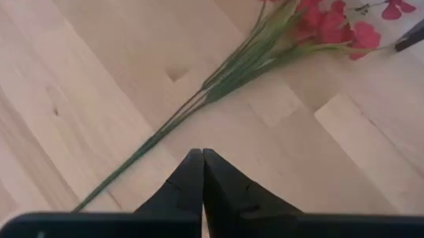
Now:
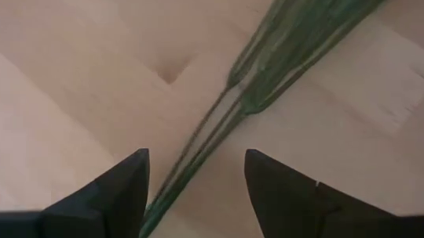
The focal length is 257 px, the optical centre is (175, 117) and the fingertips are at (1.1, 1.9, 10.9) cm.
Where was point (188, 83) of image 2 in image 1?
[182, 83]
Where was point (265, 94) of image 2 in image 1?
[217, 94]
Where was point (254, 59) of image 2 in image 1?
[216, 79]
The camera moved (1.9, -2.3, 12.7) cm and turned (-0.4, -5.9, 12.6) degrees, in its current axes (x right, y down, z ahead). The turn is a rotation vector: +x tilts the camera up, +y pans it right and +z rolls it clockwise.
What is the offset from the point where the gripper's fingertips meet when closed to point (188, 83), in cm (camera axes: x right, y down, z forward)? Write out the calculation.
Match in image 1: (182, 83)
Lens distortion: small, but the shift is too small to rely on once the turn is undone
Depth by eye: about 13.1 cm
Right of the camera = (x - centre x) * depth / focal length = (188 - 175) * 13.1 / 257 = 0.7 cm
Down from the camera = (y - centre y) * depth / focal length = (83 - 117) * 13.1 / 257 = -1.7 cm
Offset = (right, down, depth) - fingertips = (0.7, -1.7, 13.1) - (1.1, 1.9, 10.9) = (-0.4, -3.6, 2.2) cm
If I closed now, would that point be between the fingertips? no
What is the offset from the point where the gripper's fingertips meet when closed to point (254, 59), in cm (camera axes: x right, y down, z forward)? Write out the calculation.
Match in image 1: (216, 79)
Lens distortion: small, but the shift is too small to rely on once the turn is undone
Depth by eye: about 12.9 cm
Right of the camera = (x - centre x) * depth / focal length = (254 - 175) * 12.9 / 257 = 4.0 cm
Down from the camera = (y - centre y) * depth / focal length = (59 - 117) * 12.9 / 257 = -2.9 cm
Offset = (right, down, depth) - fingertips = (4.0, -2.9, 12.9) - (1.1, 1.9, 10.9) = (2.9, -4.8, 2.0) cm
If I closed now, would that point be between the fingertips? no
